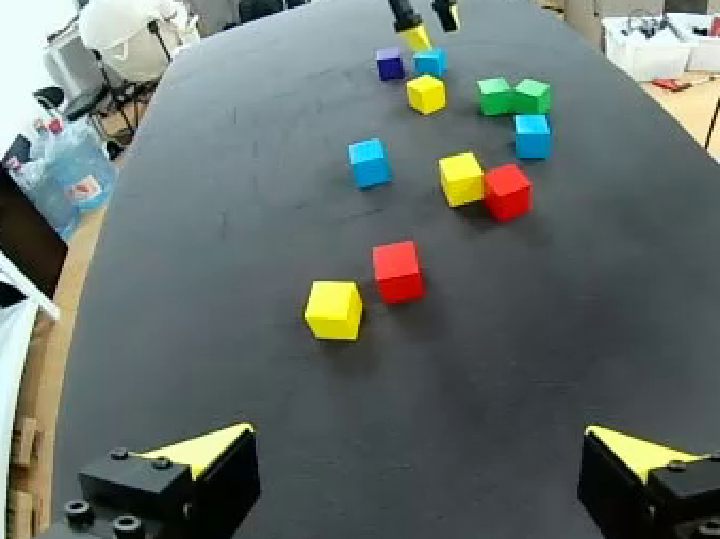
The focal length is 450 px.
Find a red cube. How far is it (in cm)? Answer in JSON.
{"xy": [393, 260], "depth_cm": 31.9}
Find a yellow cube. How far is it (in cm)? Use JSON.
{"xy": [337, 303], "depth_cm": 30.2}
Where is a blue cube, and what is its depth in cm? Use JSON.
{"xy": [365, 154], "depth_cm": 39.6}
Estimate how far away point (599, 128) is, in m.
0.428
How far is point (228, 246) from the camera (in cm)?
39.2
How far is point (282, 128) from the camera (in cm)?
50.2
